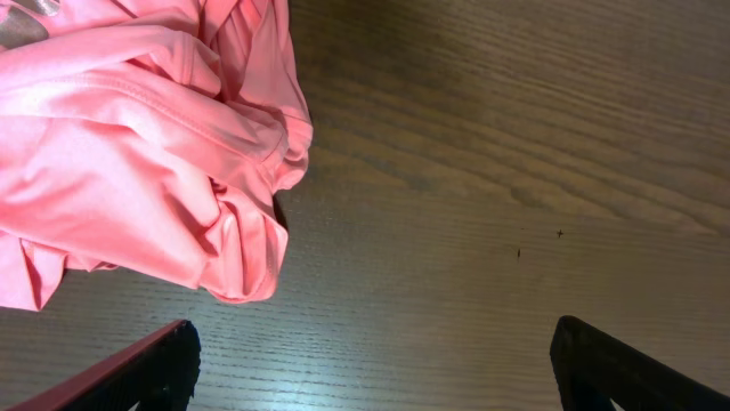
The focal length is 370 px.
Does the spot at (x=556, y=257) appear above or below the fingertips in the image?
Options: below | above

above

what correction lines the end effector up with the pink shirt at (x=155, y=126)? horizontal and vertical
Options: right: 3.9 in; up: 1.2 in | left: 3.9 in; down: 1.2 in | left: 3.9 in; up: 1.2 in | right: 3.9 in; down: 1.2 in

left: 3.9 in; up: 1.2 in

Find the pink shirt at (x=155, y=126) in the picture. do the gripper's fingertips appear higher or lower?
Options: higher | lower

lower

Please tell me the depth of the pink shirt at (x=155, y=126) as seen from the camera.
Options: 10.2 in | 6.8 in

6.8 in

